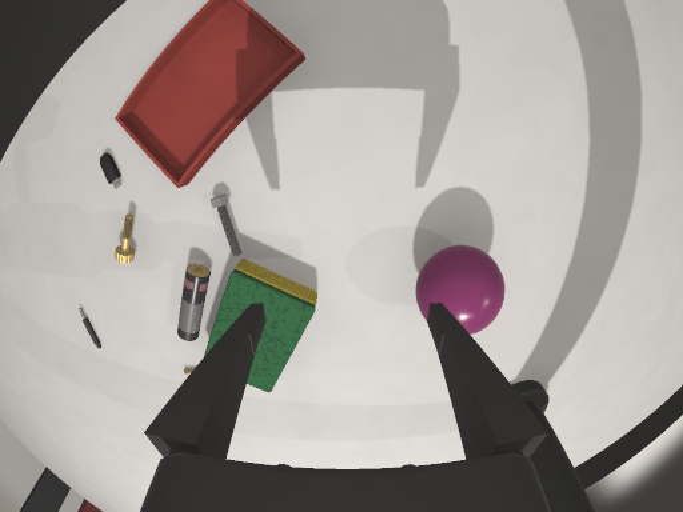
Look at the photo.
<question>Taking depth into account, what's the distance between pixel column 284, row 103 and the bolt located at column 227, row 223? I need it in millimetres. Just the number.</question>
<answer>98</answer>
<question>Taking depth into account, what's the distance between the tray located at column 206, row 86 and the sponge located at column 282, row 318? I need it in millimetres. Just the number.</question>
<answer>184</answer>
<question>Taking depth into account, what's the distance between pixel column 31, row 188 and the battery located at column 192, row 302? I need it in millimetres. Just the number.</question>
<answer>247</answer>
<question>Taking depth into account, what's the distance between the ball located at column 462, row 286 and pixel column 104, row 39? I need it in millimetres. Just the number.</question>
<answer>352</answer>
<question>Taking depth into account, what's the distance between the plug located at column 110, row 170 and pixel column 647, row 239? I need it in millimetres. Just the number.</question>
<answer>555</answer>
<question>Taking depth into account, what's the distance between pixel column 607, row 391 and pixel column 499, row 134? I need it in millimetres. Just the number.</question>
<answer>443</answer>
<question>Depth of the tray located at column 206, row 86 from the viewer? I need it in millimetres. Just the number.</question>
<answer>187</answer>
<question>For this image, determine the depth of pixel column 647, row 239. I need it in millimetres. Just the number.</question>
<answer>231</answer>
